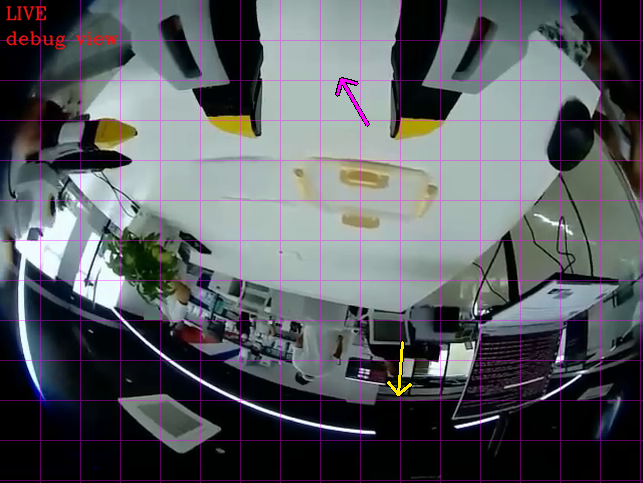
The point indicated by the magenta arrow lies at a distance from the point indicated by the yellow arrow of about 6.1 metres.
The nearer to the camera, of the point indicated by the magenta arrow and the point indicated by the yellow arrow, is the point indicated by the magenta arrow.
